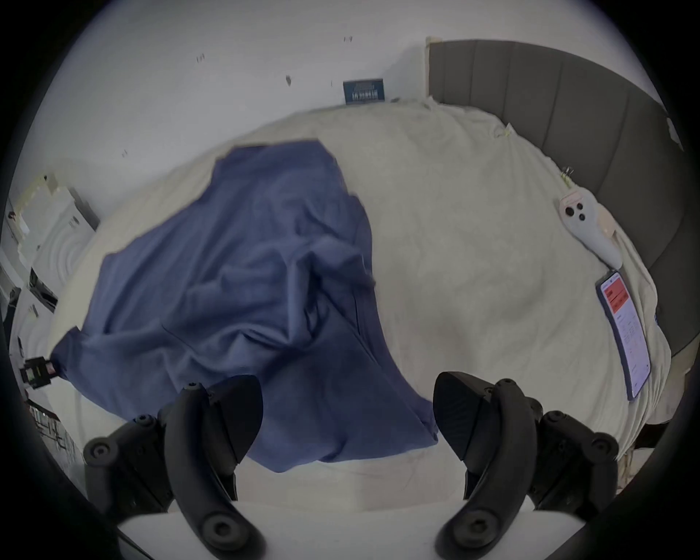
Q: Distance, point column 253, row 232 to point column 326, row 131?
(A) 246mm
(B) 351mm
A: (B) 351mm
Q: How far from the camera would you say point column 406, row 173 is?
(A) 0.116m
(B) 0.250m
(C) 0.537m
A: (B) 0.250m
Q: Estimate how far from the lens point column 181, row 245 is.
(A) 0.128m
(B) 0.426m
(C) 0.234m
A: (C) 0.234m
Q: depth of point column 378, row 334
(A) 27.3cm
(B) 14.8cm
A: (B) 14.8cm
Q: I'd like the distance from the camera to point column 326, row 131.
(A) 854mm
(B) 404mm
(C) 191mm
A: (B) 404mm
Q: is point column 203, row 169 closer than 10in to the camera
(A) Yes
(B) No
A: (B) No
